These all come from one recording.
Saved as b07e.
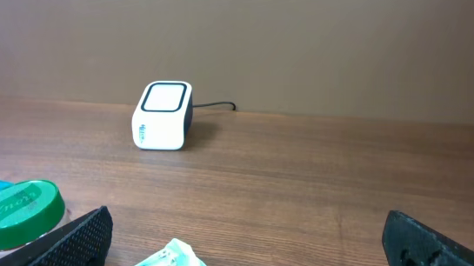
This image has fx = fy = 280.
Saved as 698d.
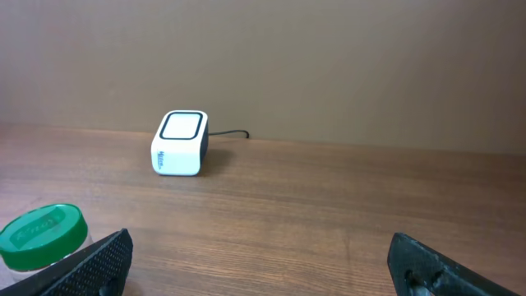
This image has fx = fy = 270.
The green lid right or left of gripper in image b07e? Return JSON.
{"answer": "left"}

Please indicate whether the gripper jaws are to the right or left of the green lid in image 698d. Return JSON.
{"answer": "right"}

